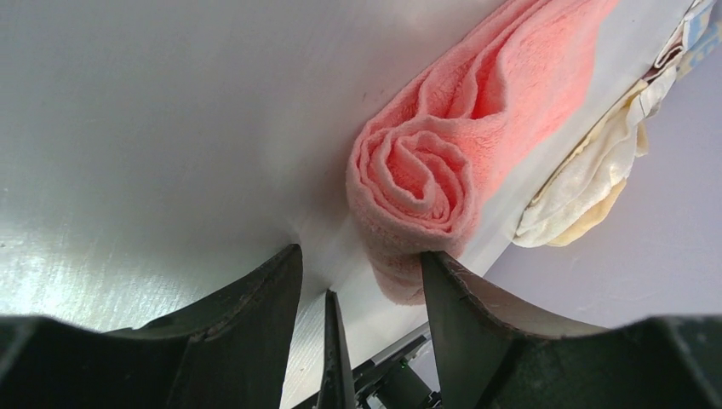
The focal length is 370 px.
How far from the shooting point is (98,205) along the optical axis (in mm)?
79

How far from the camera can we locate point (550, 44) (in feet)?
0.512

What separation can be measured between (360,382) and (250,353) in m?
0.409

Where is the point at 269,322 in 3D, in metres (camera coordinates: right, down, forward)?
(-0.026, 0.032, 0.101)

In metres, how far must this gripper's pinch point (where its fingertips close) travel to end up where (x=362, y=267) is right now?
0.070

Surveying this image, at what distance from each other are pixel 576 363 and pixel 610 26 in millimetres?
300

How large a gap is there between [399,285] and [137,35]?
0.129m

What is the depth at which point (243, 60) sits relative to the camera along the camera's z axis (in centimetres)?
8.1

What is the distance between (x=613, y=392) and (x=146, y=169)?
3.60 inches

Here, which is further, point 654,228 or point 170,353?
point 654,228

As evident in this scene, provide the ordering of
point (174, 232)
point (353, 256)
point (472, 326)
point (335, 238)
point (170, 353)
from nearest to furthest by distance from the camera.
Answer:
point (170, 353) < point (472, 326) < point (174, 232) < point (335, 238) < point (353, 256)

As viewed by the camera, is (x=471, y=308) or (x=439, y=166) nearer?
(x=471, y=308)

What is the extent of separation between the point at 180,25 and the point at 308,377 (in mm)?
277

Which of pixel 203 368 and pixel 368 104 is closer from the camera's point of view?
pixel 203 368

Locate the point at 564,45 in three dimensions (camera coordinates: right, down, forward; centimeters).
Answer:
(9.2, -7.3, 16.5)

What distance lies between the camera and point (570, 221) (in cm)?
52.6

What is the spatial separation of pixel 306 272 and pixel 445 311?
0.081 metres

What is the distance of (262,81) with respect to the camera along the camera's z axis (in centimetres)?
8.8

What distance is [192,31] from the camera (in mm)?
70

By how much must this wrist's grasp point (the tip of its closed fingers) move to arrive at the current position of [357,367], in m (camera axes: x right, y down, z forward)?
(-0.005, 0.173, 0.281)

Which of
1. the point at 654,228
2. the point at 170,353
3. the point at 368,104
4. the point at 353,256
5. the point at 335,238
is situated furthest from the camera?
the point at 654,228

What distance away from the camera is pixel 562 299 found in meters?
0.673

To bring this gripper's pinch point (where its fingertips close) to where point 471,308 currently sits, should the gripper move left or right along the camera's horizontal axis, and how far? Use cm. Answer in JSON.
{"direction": "right", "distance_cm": 2.6}

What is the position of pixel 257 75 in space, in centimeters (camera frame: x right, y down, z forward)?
(-2.5, -3.1, 8.6)

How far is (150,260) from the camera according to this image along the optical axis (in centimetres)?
9.9

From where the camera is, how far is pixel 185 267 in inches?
4.34

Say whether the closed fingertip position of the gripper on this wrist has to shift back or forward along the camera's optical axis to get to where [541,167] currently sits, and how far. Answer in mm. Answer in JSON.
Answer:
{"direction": "forward", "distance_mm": 272}
